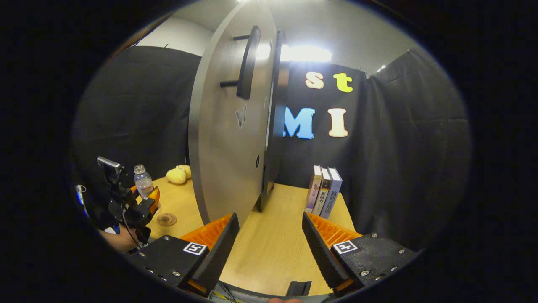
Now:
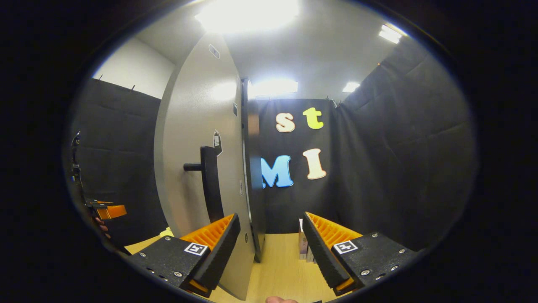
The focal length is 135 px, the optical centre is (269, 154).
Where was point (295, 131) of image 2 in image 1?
[323, 90]
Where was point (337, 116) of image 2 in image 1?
[367, 86]
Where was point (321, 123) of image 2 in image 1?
[350, 88]
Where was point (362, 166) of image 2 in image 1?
[383, 135]
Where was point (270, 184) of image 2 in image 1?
[291, 133]
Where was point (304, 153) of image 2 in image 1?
[329, 110]
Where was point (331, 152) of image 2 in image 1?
[356, 116]
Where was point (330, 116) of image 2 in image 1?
[361, 85]
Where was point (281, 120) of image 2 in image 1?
[311, 77]
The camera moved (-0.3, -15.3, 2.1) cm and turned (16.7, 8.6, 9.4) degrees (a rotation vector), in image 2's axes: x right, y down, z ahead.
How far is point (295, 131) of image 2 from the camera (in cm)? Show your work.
Same point in image 1: (323, 90)
Lens distortion: too large to triangulate
Depth ≈ 118.1 cm
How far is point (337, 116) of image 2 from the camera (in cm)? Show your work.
Same point in image 1: (367, 86)
Lens distortion: too large to triangulate
Depth ≈ 117.0 cm
